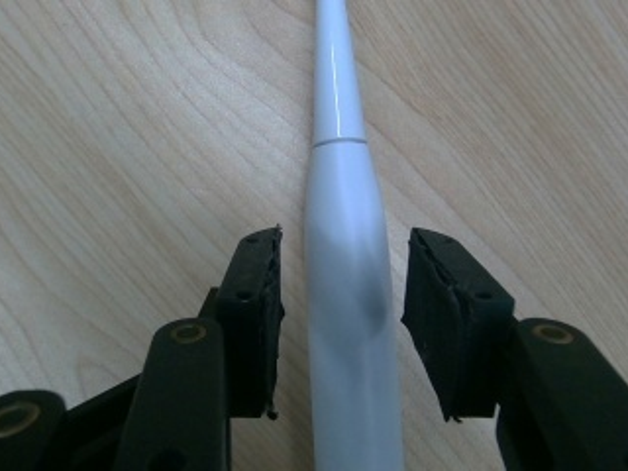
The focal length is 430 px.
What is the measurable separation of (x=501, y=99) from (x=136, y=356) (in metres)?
0.142

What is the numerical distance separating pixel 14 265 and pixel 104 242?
28mm

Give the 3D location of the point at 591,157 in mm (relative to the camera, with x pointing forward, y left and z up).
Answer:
(142, -92, 26)

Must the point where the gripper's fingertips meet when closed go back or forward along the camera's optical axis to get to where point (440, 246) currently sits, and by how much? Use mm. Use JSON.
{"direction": "back", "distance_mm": 22}

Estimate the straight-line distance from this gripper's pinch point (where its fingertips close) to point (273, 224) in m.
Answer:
0.031

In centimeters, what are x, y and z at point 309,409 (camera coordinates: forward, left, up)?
(13.2, 0.2, -5.4)

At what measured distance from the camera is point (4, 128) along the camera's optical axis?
0.417ft

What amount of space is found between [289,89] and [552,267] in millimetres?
103

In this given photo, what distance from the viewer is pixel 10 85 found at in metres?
0.128

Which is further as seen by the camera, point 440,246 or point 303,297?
point 303,297

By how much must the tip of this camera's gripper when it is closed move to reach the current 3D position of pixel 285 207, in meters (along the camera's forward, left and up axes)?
(0.021, 0.016, 0.017)

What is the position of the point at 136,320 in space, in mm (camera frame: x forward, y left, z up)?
(129, 54, -26)

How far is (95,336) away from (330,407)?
0.078 metres

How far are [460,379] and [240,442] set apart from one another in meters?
0.083

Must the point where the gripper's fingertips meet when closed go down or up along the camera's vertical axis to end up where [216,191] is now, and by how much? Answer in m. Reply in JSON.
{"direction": "up", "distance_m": 0.022}

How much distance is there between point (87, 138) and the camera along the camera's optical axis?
0.423 feet

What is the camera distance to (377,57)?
13.7 cm

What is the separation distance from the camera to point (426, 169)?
0.137m

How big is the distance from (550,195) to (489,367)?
91 mm

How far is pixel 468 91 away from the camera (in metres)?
0.139

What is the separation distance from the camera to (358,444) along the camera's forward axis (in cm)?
9.4

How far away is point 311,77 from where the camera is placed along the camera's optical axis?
13.5 cm

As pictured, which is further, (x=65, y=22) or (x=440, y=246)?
(x=65, y=22)

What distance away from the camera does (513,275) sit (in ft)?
0.455

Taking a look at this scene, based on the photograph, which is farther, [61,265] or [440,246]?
[61,265]
